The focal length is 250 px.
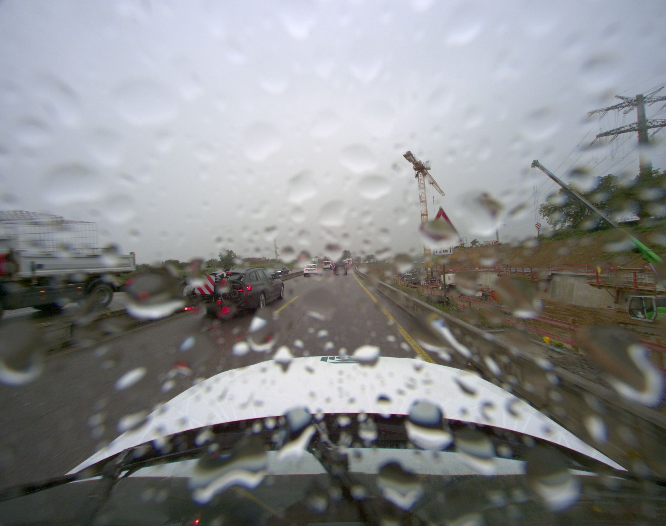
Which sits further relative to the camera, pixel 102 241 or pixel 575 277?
pixel 575 277

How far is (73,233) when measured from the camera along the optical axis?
9.12 metres

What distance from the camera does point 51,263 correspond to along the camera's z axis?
8.35 m

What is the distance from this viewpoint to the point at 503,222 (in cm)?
681

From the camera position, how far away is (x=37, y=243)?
8.27 m

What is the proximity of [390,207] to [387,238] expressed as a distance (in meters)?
0.94

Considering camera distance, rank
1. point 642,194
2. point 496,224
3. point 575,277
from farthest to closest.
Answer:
point 642,194, point 575,277, point 496,224

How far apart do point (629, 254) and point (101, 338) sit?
51.6 meters

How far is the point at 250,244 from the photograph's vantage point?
21.1 ft

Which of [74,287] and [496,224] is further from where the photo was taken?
[74,287]

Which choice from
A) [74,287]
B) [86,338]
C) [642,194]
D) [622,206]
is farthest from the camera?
[622,206]

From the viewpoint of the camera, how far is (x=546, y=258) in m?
47.0

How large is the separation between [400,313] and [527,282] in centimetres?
4832

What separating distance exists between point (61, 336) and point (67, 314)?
5.67 metres

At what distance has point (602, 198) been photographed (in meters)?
55.2

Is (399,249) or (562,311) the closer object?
(399,249)

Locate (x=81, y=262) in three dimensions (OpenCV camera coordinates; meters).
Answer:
(-9.35, 0.04, 9.10)

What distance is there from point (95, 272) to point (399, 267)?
37.2ft

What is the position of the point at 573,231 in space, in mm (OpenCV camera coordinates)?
(47893, -5986, 50670)

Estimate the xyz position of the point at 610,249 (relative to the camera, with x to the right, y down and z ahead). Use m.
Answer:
(40.33, -1.76, 36.84)

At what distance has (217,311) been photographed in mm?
5877

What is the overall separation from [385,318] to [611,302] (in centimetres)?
3775

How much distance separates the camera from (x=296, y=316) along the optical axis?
23.2 feet
